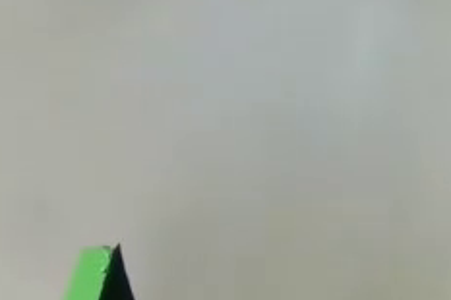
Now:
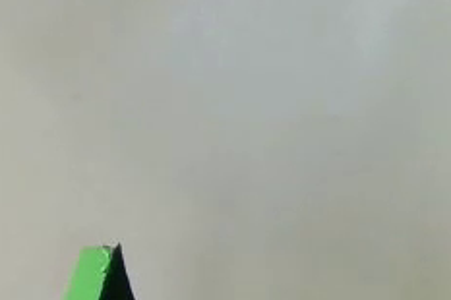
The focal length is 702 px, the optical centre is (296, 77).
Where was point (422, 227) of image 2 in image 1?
[392, 250]
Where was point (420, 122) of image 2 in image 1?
[403, 149]
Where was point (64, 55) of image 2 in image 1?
[64, 39]
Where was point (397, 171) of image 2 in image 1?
[375, 193]
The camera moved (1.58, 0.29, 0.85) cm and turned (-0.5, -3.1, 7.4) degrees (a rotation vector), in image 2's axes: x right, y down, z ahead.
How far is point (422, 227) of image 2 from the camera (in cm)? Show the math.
Match in image 1: (392, 250)
Lens distortion: small
Corrected for the turn = (392, 250) rotated by (0.5, 3.1, -7.4) degrees = (452, 229)
Disparity in x = 452 - 422 = 30 px
Pixels from centre = 452 - 296 = 156 px
Depth = (focal length · move right - pixels from centre · move ahead) / disparity = (702 · 1.58 - 156 · 0.85) / 30 = (1109.16 - 132.6) / 30 = 976.56 / 30 = 32.6 cm
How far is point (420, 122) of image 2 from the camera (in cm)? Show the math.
Match in image 1: (403, 149)
Lens distortion: small
Corrected for the turn = (403, 149) rotated by (0.5, 3.1, -7.4) degrees = (450, 127)
Disparity in x = 450 - 420 = 30 px
Pixels from centre = 450 - 296 = 154 px
Depth = (focal length · move right - pixels from centre · move ahead) / disparity = (702 · 1.58 - 154 · 0.85) / 30 = (1109.16 - 130.9) / 30 = 978.26 / 30 = 32.6 cm
